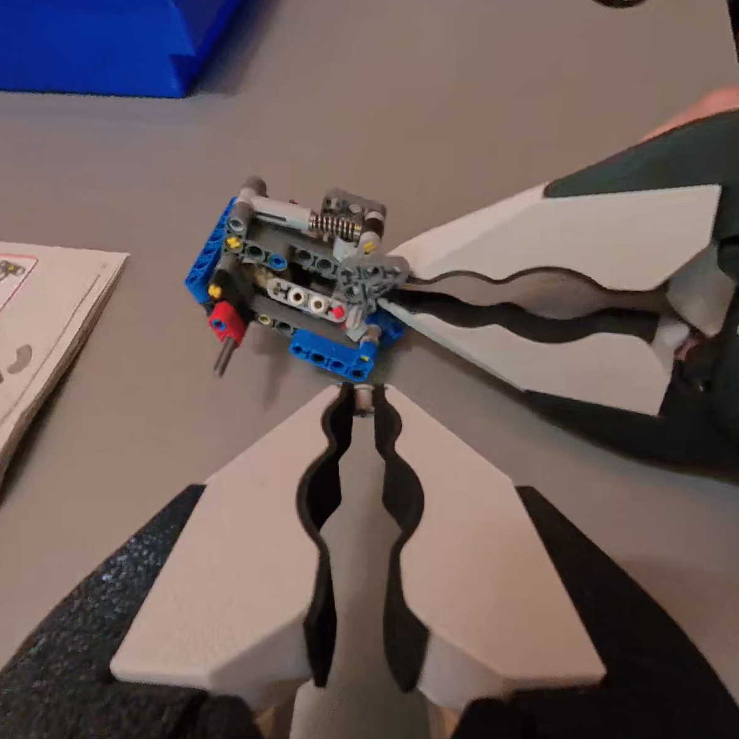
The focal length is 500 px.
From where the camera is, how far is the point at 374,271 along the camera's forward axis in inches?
7.00

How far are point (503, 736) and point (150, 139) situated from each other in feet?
1.109

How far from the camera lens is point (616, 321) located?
154 millimetres

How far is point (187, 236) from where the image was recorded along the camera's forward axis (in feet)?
0.856

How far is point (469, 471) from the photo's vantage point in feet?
0.325

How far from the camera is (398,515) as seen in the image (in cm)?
10.2

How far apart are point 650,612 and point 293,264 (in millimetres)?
156

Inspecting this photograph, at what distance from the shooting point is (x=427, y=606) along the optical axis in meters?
0.069

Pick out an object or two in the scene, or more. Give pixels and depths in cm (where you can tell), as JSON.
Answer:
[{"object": "small grey pin", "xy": [364, 405]}, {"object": "brick assembly", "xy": [298, 288], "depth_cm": 18.5}, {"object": "grey table", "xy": [408, 108], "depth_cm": 31.0}]

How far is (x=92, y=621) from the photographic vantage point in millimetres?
65

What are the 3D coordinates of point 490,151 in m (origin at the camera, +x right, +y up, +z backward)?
(0.064, 0.110, -0.284)

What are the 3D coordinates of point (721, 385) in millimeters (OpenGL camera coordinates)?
(96, -6, -139)

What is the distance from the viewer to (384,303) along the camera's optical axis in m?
0.188
